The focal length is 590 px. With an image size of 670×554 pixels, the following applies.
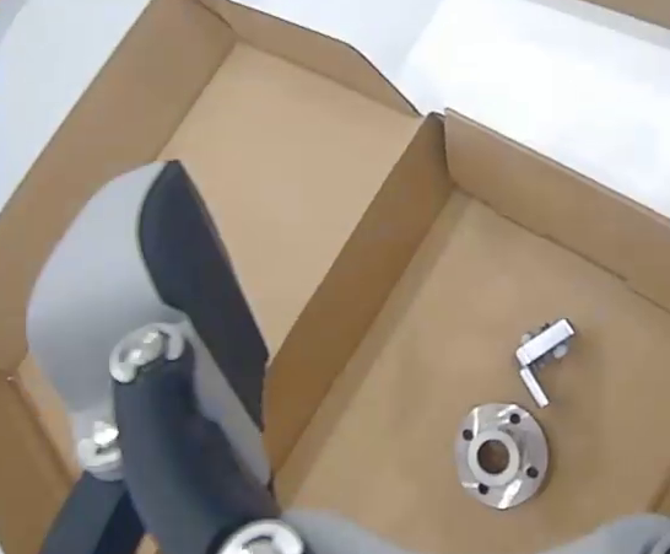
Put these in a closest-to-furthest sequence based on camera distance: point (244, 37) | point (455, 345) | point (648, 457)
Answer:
1. point (648, 457)
2. point (455, 345)
3. point (244, 37)

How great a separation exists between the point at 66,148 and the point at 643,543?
0.46 metres

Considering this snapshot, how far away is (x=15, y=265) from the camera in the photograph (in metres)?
0.48

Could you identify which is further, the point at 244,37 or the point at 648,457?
the point at 244,37

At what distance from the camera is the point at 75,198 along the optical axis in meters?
0.47

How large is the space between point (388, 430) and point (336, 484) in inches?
1.80

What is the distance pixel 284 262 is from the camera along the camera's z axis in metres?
0.43

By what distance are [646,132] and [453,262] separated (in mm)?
147

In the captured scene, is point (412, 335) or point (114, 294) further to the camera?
point (412, 335)

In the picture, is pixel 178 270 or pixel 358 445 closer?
pixel 178 270

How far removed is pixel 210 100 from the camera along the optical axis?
480mm

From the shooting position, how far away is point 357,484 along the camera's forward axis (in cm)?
38.1

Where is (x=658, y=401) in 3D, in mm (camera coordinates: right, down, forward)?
(177, 71, 311)

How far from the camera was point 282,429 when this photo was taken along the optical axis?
391mm

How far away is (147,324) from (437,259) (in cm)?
30.2

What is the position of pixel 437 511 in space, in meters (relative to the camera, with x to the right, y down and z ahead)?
(0.060, 0.135, 0.357)

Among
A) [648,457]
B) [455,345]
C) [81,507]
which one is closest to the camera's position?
[81,507]

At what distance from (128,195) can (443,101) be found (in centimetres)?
32.7

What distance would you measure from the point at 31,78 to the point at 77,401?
5.508 feet

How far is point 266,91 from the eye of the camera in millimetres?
455

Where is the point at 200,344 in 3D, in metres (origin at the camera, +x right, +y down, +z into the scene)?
(-0.020, 0.010, 0.095)

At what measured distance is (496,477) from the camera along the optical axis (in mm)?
339

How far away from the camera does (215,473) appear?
80 mm
